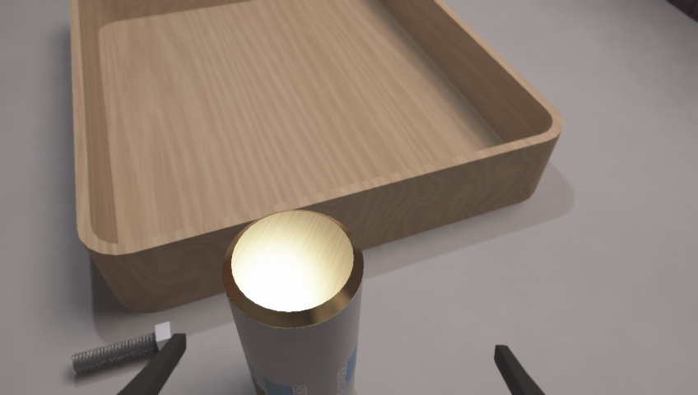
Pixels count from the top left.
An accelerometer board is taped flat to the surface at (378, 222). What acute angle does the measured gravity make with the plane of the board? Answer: 0 deg
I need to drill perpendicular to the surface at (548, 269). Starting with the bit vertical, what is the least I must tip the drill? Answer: 0 deg
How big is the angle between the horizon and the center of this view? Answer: 48 deg
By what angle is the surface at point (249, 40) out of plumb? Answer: 90 deg
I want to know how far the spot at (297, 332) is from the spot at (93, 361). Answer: 0.172 metres
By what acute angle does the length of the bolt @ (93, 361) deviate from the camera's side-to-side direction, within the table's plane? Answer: 19 deg
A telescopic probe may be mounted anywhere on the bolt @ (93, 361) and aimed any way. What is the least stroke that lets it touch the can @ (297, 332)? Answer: 0.052 metres
